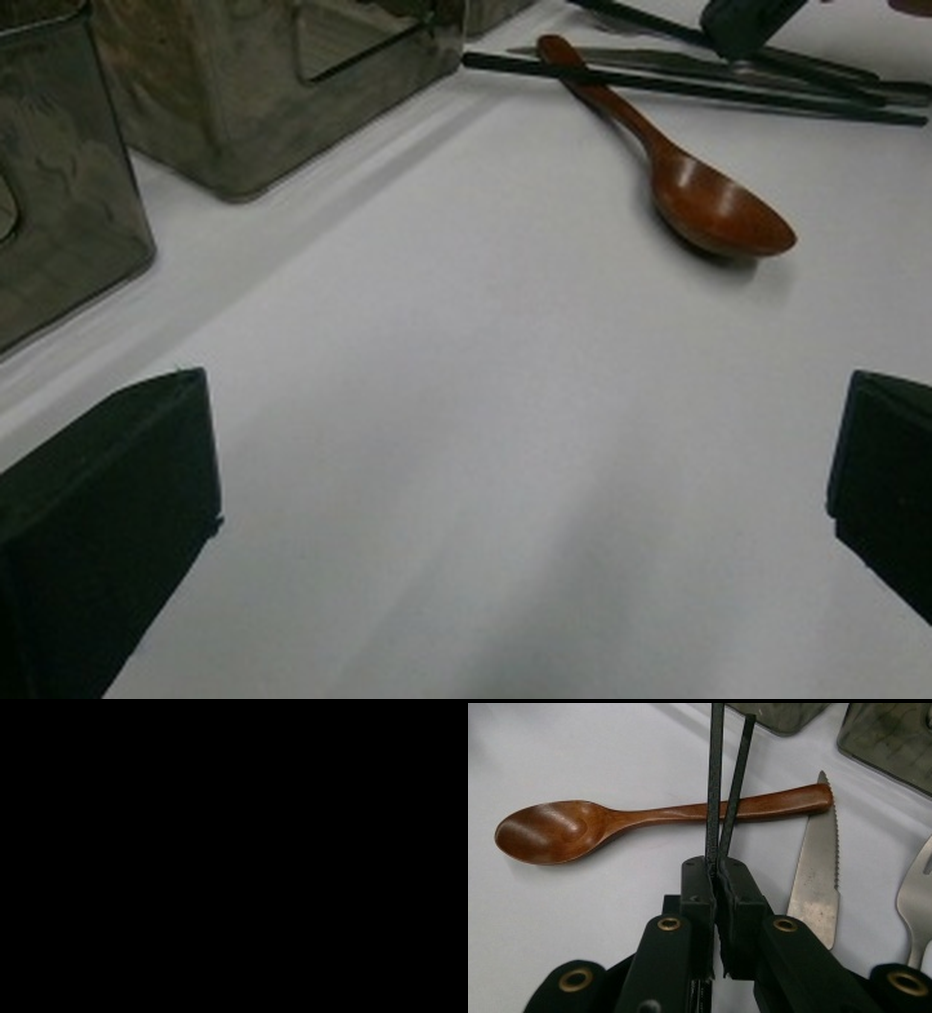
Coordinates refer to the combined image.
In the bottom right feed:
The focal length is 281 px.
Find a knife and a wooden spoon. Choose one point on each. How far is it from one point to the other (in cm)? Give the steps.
Knife: pixel (815, 872), depth: about 13.0 cm
Wooden spoon: pixel (605, 822), depth: about 15.5 cm
Offset in the image plane: about 10.8 cm
Depth offset = 15.5 - 13.0 = 2.5 cm
Total distance = sqrt(offset in the image plane^2 + depth offset^2) = sqrt(10.8^2 + 2.5^2) = 11.1 cm
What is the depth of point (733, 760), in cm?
17.1
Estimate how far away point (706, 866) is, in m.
0.096
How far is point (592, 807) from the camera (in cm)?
16.0
